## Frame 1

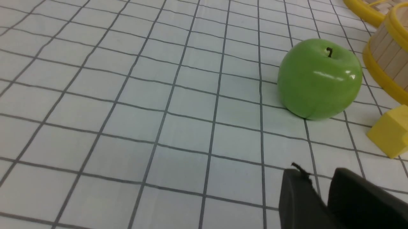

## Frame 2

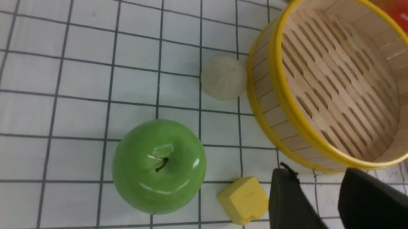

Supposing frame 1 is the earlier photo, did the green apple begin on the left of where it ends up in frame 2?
No.
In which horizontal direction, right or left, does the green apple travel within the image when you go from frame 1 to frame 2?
Left.
